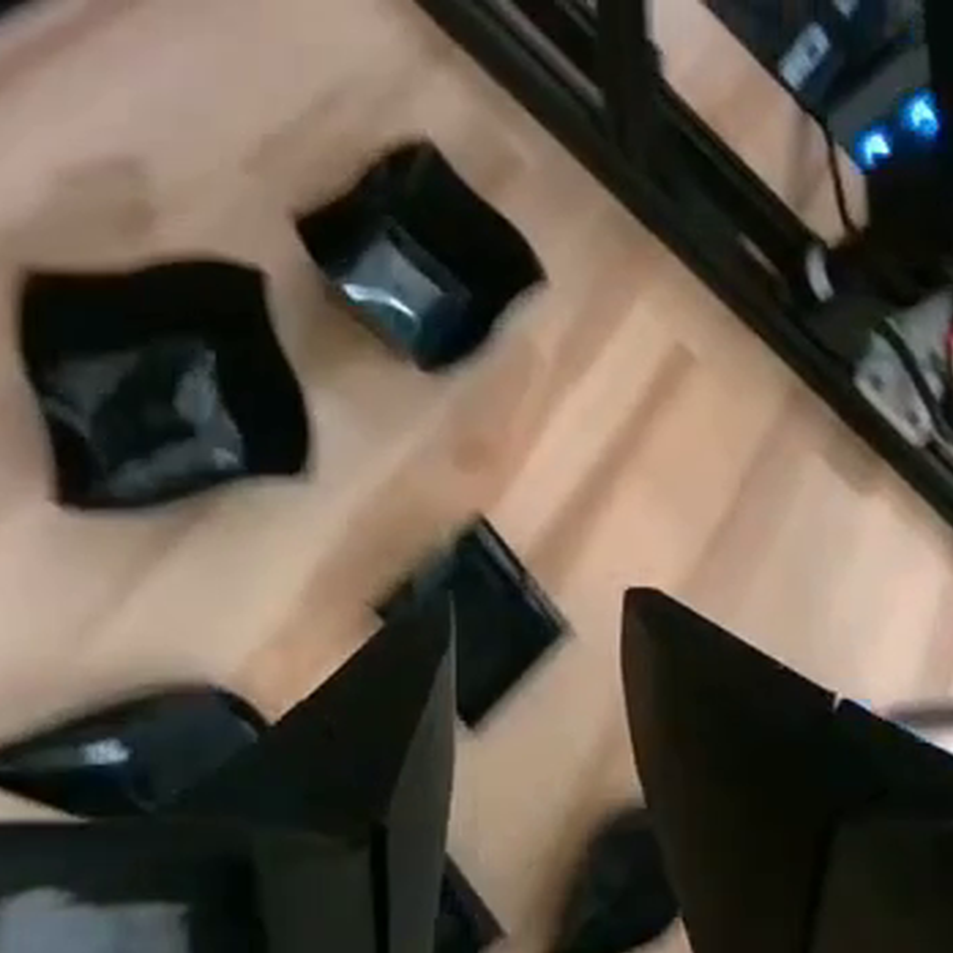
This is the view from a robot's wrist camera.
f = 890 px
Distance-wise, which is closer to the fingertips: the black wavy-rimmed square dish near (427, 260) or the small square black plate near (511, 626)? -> Comparing distances from the fingertips to the black wavy-rimmed square dish near (427, 260) and to the small square black plate near (511, 626), the shorter one belongs to the small square black plate.
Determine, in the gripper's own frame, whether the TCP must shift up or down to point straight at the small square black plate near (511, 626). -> For pointing at the small square black plate near (511, 626), the required vertical shift in gripper coordinates is down.
